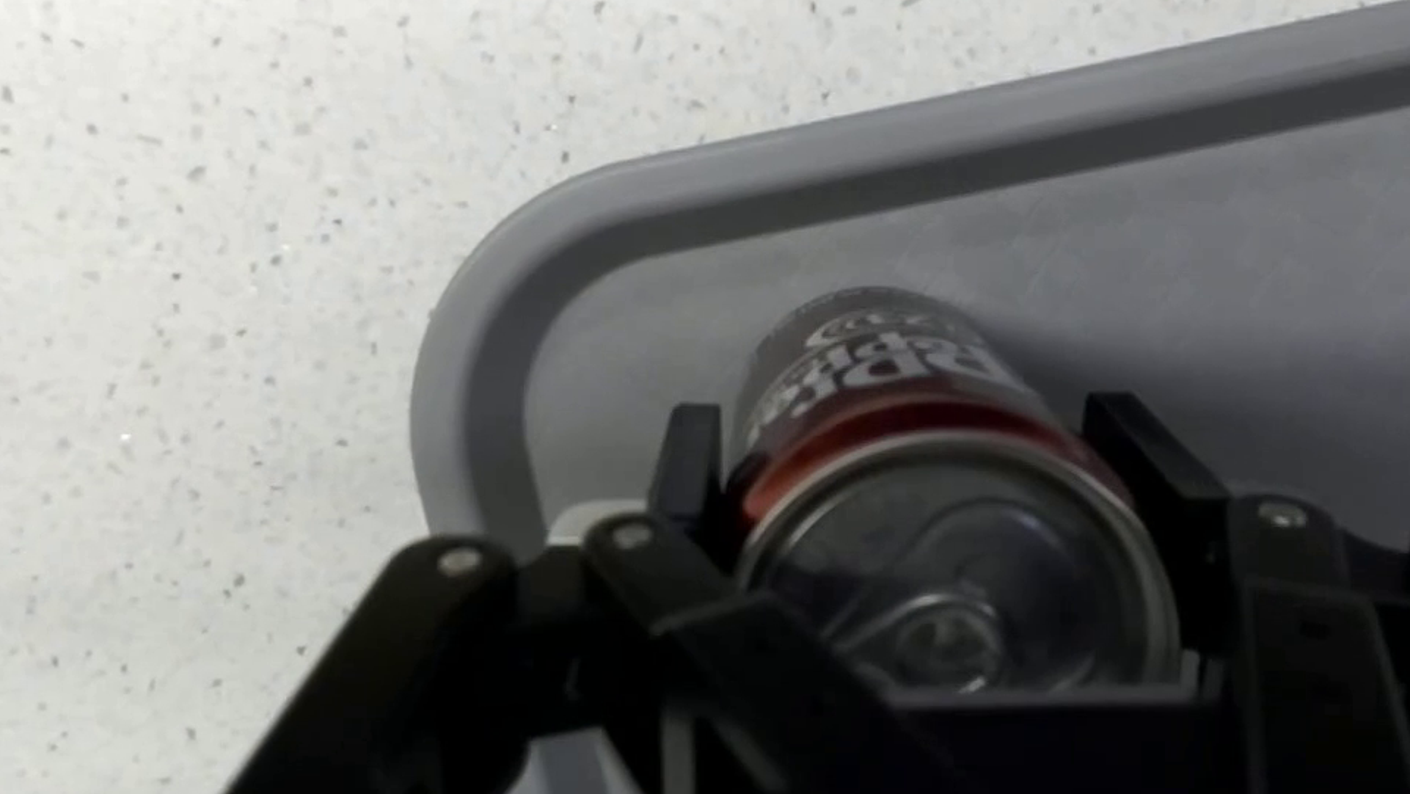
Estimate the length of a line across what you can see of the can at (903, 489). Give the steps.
Physical size ≈ 4.9 cm
Edges: (728, 493), (1120, 485)
Apparent size = √((1120 − 728)² + (493 − 485)²) = 392 px
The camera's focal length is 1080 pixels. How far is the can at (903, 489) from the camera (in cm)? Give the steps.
Distance = focal length × physical size ÷ apparent size = 1080 × 4.9 ÷ 392 = 13.5 cm
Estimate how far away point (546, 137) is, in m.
0.228
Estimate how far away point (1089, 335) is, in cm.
22.8
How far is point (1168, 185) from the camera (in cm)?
22.2
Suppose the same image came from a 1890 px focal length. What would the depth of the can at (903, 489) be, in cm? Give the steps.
Distance = focal length × physical size ÷ apparent size = 1890 × 4.9 ÷ 392 = 23.6 cm
